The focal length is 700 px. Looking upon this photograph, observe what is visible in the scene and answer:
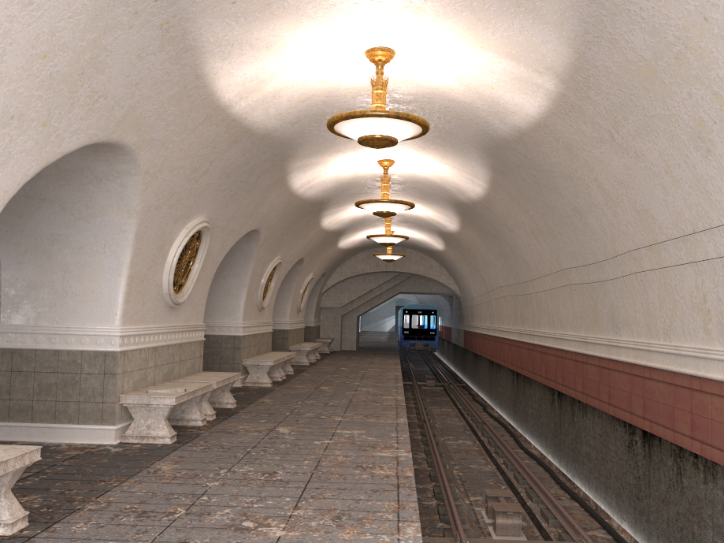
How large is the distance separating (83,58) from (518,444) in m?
10.9

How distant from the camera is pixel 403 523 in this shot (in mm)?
4797

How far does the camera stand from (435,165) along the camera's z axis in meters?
11.4

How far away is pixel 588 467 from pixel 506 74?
5.80m

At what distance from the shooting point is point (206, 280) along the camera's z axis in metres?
10.5

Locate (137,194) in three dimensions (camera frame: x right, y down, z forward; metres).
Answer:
(-2.24, -0.77, 7.03)

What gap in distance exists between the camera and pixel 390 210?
11447mm

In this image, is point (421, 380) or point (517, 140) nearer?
point (517, 140)

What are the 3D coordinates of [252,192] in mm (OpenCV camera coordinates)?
(-1603, -1155, 10281)

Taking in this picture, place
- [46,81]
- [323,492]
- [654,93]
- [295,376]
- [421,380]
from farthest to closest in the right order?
1. [421,380]
2. [295,376]
3. [323,492]
4. [654,93]
5. [46,81]

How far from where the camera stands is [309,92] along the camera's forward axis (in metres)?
7.77

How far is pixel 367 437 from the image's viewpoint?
26.7 ft

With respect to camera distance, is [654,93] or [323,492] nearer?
[654,93]

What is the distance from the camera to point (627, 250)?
742 centimetres

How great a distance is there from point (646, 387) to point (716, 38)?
417 cm

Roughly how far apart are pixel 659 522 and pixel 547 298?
204 inches

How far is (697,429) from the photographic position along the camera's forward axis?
6027mm

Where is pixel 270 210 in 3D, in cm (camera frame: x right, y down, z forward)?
(-155, -103, 1189)

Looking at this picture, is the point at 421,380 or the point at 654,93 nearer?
the point at 654,93

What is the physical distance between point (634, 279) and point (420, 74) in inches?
125

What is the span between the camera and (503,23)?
18.7 feet

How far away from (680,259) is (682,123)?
153 cm

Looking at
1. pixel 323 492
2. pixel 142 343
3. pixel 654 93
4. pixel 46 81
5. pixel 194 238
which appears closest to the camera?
pixel 46 81
